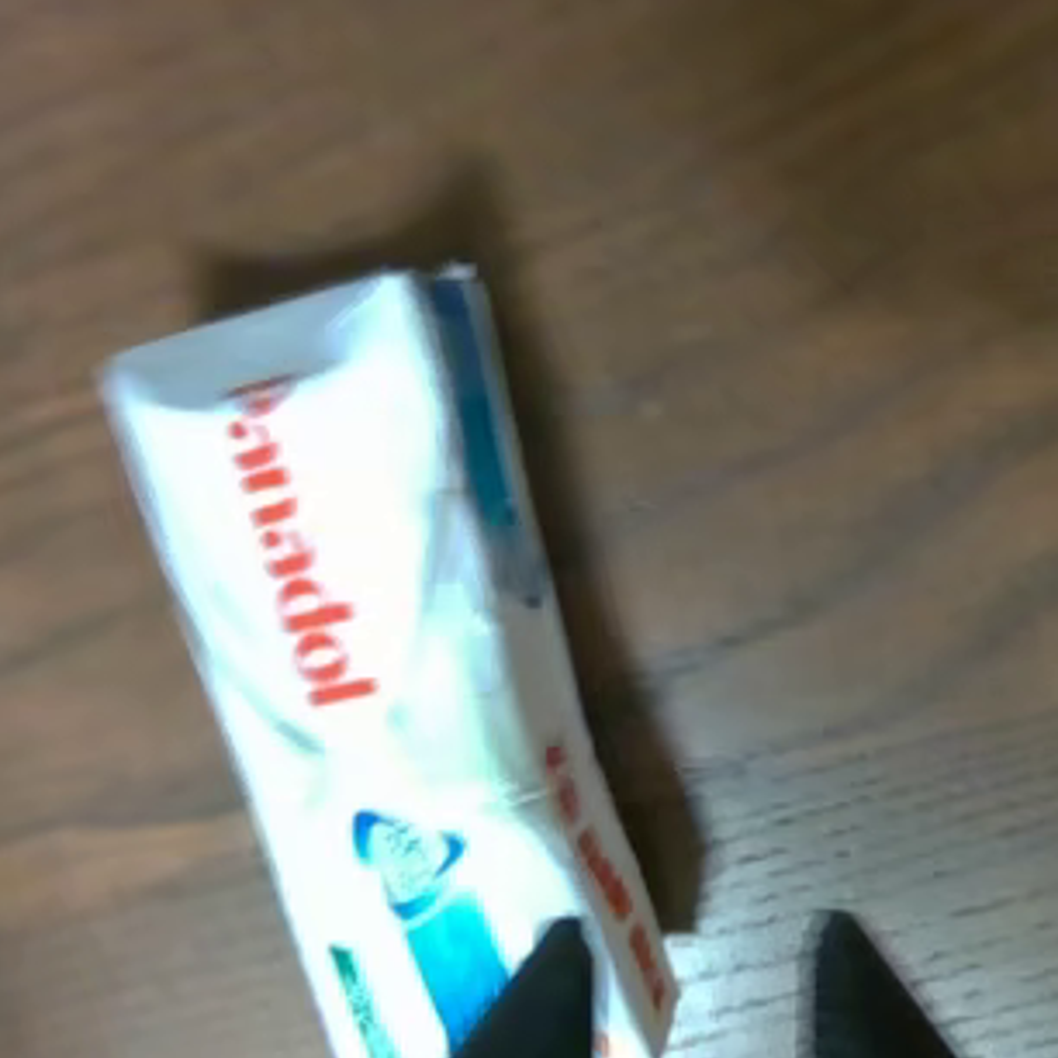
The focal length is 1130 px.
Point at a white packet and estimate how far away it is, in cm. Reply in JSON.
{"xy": [309, 416], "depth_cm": 14.6}
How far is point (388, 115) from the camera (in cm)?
16.6
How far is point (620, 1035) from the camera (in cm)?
16.9
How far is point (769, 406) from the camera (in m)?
0.169
